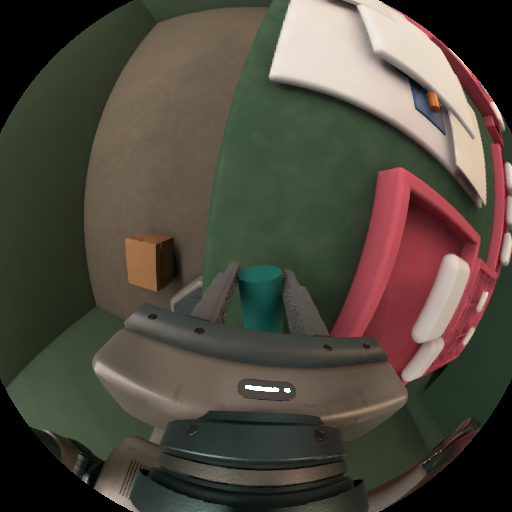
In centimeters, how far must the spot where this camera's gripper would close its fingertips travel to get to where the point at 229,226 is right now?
8.0

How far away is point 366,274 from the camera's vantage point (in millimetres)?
211

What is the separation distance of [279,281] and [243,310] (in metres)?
0.052

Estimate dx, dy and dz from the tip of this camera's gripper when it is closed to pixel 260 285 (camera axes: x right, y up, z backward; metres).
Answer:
(-0.002, -0.005, 0.047)

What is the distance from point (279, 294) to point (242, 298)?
3.9 centimetres

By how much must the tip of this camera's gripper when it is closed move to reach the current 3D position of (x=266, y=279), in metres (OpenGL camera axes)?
(0.004, 0.000, 0.045)

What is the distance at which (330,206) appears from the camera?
0.219 metres

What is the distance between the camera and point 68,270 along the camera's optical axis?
2.713 feet

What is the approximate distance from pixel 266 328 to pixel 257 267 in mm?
70

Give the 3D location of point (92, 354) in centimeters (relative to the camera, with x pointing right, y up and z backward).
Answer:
(-125.1, -75.4, -71.6)

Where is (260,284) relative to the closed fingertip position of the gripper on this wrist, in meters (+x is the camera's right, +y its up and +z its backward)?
(-0.002, -0.004, 0.048)

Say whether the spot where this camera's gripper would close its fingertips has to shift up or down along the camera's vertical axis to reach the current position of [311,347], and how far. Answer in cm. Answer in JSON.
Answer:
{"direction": "down", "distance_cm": 1.9}

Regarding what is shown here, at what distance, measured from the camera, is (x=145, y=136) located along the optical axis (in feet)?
2.576

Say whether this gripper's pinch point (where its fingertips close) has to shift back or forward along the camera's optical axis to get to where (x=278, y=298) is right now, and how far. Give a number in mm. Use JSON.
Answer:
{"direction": "back", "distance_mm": 35}

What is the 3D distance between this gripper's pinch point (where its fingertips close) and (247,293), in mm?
46

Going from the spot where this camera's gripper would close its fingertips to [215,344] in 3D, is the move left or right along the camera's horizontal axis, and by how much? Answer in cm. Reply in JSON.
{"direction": "left", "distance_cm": 2.2}

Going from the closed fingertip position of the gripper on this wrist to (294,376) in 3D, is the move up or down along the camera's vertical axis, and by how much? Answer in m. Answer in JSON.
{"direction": "down", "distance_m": 0.021}

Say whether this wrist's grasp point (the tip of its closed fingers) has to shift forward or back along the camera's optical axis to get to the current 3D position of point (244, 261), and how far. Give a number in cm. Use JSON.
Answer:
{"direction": "forward", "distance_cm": 3.8}

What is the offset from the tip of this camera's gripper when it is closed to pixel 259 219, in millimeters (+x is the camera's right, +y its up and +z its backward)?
(-2, 72, -21)

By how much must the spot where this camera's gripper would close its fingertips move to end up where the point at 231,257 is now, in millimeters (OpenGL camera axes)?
(-42, 20, -37)
